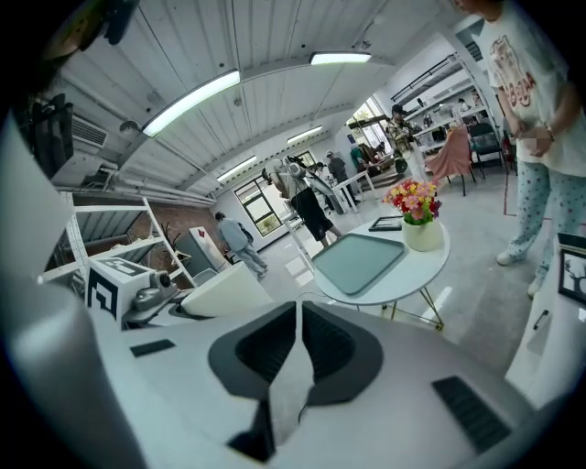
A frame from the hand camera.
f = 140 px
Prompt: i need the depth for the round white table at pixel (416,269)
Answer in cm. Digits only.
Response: 27.1

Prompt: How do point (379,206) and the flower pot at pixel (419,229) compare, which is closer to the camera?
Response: flower pot at pixel (419,229)

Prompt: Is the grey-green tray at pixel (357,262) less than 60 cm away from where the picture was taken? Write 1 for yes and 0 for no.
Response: 1

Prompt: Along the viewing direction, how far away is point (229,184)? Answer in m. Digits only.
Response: 4.220

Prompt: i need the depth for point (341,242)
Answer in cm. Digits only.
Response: 64.0

